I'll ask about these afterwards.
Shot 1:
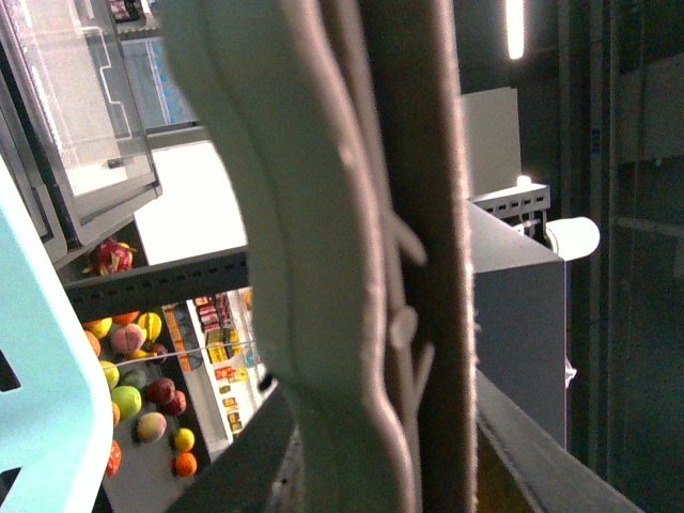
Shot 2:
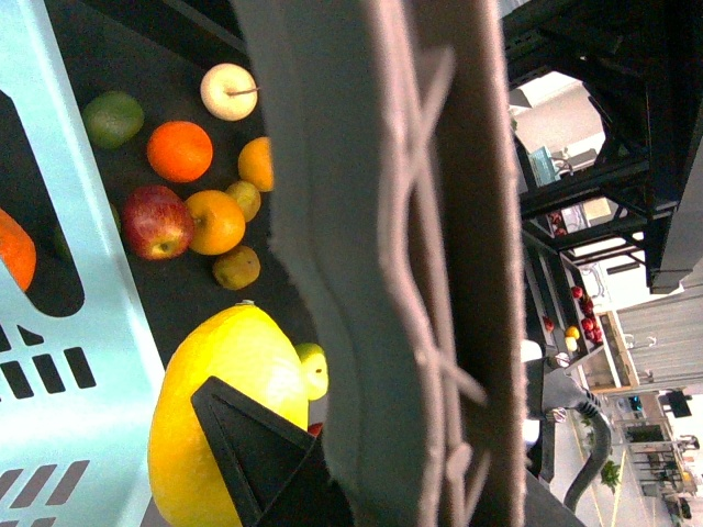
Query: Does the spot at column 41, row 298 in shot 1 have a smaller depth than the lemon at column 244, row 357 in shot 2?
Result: no
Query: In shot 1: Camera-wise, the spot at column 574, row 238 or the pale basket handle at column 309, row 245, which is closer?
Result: the pale basket handle at column 309, row 245
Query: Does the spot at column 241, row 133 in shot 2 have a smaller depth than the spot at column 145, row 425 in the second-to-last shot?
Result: yes
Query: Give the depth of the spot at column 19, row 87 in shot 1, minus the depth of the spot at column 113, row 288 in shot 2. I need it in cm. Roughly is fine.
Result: 43cm
